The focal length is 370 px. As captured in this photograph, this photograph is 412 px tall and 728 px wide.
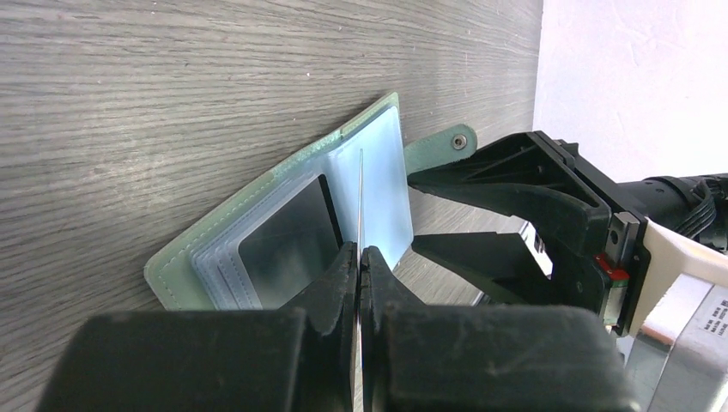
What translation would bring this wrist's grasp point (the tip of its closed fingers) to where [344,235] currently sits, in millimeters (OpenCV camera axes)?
(-7, -5, 28)

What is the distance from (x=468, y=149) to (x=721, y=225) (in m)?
0.12

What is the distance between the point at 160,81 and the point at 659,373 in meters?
0.18

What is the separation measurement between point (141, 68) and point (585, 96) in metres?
0.69

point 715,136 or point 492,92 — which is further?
point 715,136

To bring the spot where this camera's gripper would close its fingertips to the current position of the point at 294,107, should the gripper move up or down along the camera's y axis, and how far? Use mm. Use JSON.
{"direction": "up", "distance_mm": 60}

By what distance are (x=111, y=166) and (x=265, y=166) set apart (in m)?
0.06

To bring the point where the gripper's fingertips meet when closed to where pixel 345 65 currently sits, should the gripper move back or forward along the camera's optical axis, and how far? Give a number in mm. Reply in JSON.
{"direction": "forward", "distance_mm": 31}

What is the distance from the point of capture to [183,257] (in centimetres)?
11.4

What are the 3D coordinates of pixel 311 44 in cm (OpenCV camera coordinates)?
(-2.2, -7.0, 15.8)

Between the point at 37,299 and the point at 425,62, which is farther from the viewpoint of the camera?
the point at 425,62

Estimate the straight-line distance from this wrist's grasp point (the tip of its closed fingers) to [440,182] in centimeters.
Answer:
9.5

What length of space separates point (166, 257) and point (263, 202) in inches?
1.51

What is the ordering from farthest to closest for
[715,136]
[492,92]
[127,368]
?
[715,136]
[492,92]
[127,368]

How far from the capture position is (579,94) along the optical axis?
0.62 meters

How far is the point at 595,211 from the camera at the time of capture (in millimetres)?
157

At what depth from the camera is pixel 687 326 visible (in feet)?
0.38

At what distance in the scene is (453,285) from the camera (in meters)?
0.37

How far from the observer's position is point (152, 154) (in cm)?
10.8

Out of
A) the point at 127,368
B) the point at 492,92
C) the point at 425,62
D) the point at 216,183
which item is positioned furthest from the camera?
the point at 492,92

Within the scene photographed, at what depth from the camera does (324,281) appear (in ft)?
0.33

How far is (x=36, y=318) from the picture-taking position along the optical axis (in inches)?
3.52

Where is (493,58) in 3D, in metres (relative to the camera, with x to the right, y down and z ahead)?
(0.138, -0.160, 0.394)

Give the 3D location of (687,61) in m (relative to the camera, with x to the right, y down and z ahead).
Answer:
(0.473, -0.215, 0.536)

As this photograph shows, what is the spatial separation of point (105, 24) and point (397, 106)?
147 mm

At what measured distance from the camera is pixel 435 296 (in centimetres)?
33.1

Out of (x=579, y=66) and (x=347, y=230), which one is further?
(x=579, y=66)
